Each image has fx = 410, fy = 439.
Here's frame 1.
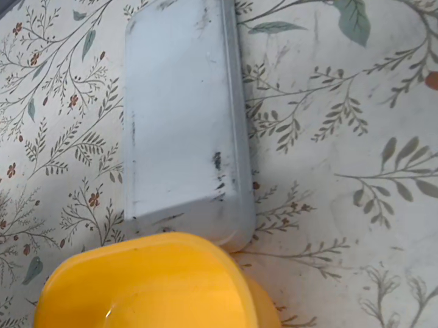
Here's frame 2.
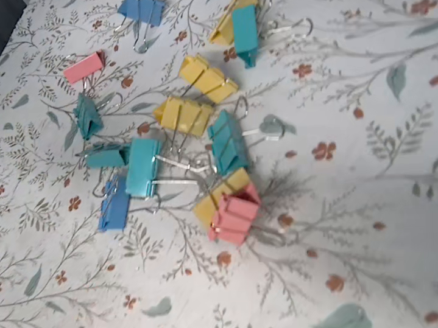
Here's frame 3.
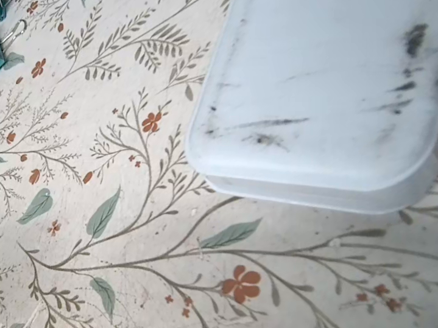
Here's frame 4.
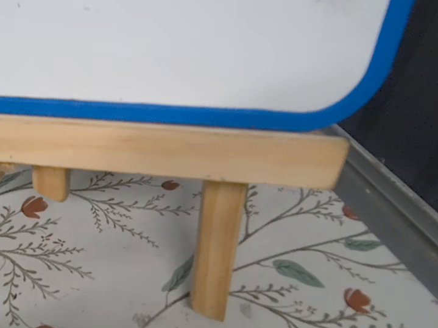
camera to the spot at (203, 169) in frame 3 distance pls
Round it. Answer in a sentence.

The z-distance from the camera to the spot at (203, 169) in frame 3 is 19 centimetres.

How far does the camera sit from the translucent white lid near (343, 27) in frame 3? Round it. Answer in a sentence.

The distance between the lens and the translucent white lid near (343, 27) in frame 3 is 19 centimetres.

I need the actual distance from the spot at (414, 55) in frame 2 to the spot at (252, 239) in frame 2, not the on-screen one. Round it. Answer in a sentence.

The distance from the spot at (414, 55) in frame 2 to the spot at (252, 239) in frame 2 is 18 centimetres.

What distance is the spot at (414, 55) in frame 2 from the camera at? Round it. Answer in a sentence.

From where the picture was taken, the spot at (414, 55) in frame 2 is about 39 centimetres away.

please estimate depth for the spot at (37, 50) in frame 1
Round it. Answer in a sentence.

The camera sees the spot at (37, 50) in frame 1 at a depth of 47 centimetres.

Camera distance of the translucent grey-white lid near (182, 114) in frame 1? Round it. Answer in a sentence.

Seen from the camera, the translucent grey-white lid near (182, 114) in frame 1 lies at a depth of 31 centimetres.

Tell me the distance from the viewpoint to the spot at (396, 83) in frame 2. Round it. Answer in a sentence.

The camera sees the spot at (396, 83) in frame 2 at a depth of 39 centimetres.

